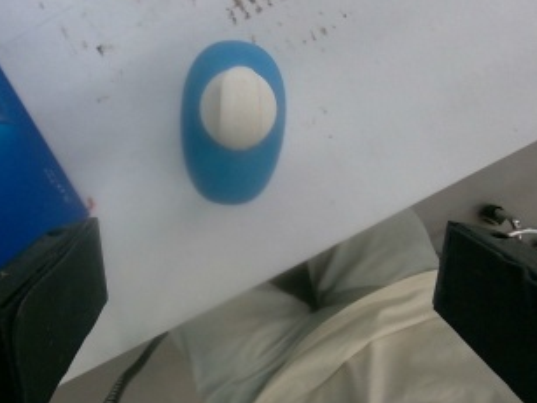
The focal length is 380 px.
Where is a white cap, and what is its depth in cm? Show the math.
Location: (237, 107)
Edges: (210, 81), (265, 135)
Span in the image = √((265 - 210)² + (135 - 81)²) = 77 px
Actual span ≈ 3.2 cm
Depth = focal length × actual span / span in the image = 380 × 3.2 / 77 = 15.8 cm
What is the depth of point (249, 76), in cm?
15.3
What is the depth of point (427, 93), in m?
0.350
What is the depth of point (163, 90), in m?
0.337
